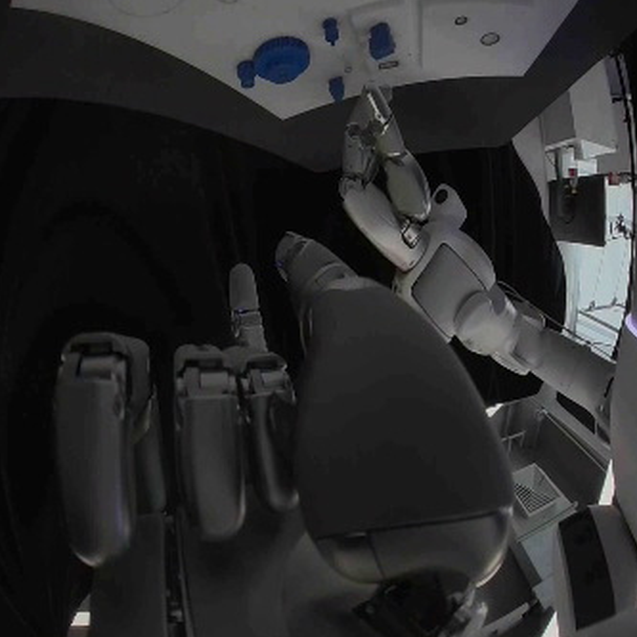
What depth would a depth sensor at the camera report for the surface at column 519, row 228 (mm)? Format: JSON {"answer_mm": 1149}
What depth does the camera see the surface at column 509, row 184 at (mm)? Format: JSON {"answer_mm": 1122}
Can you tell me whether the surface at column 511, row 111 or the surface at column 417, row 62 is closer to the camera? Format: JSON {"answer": "surface at column 417, row 62"}
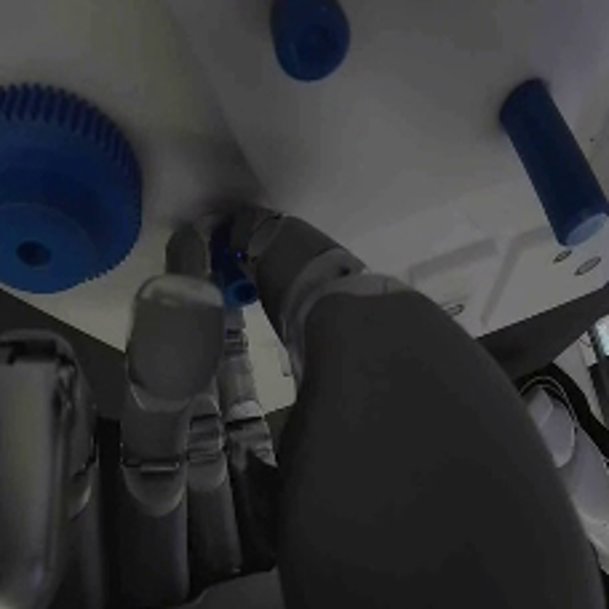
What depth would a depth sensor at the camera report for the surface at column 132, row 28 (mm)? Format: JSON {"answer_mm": 67}
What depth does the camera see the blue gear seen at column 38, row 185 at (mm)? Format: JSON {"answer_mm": 72}
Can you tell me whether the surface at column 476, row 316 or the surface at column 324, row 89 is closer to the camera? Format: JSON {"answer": "surface at column 324, row 89"}
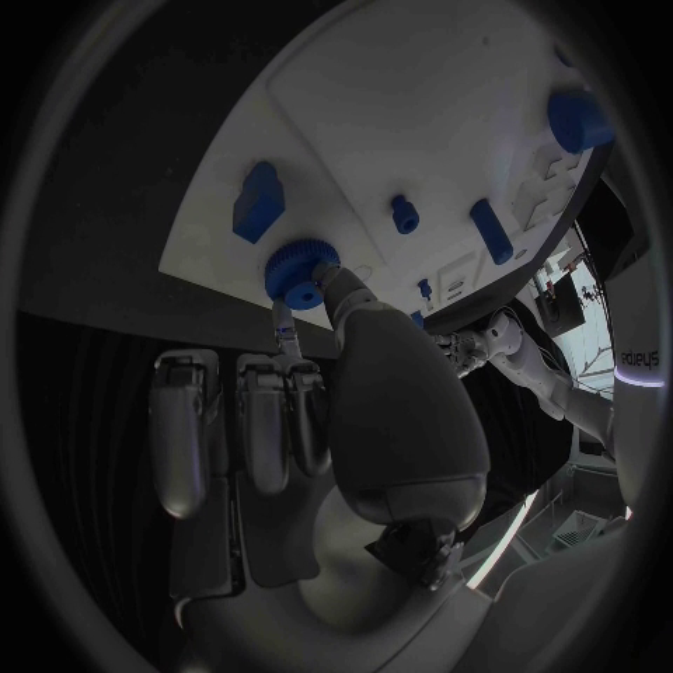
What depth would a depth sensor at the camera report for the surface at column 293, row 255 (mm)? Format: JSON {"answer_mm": 114}
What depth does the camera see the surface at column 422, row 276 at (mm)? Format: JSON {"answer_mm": 207}
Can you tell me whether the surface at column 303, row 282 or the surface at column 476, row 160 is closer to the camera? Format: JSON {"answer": "surface at column 476, row 160"}
